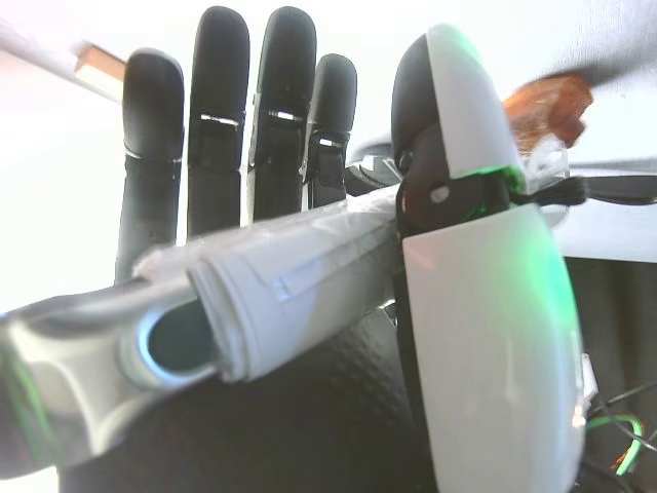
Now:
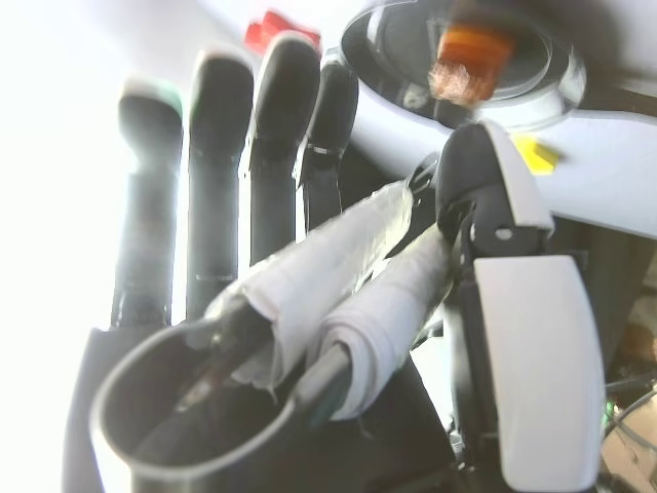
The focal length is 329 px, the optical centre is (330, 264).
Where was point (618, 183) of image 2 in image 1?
[577, 227]
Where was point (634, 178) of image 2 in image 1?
[584, 222]
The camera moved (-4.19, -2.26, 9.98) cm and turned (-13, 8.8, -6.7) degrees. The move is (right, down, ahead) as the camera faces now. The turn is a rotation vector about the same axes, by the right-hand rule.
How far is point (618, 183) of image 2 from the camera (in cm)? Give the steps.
In image 1: (577, 227)
Lens distortion: too large to triangulate
Estimated depth ≈ 31.5 cm
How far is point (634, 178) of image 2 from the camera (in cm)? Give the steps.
In image 1: (584, 222)
Lens distortion: too large to triangulate
Estimated depth ≈ 29.2 cm
